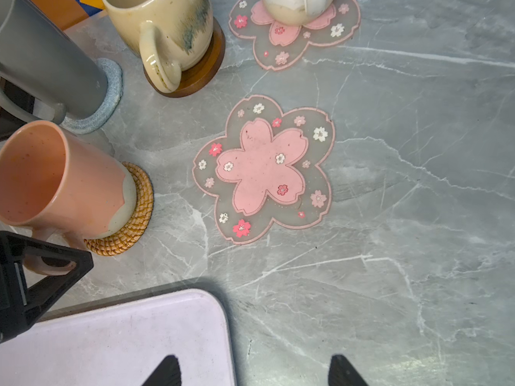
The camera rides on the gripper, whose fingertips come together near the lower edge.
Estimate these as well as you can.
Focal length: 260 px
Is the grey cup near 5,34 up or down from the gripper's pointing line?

Up.

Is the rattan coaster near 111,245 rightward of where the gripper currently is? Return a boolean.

False

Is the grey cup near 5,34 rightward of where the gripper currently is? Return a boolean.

False

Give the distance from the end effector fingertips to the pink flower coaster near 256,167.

20.7 cm.

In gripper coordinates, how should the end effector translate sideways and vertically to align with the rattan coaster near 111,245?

Left: 16.6 cm; down: 6.9 cm.

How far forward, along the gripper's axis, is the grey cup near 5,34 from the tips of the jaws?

22.9 cm.

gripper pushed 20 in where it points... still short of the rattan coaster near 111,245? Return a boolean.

False

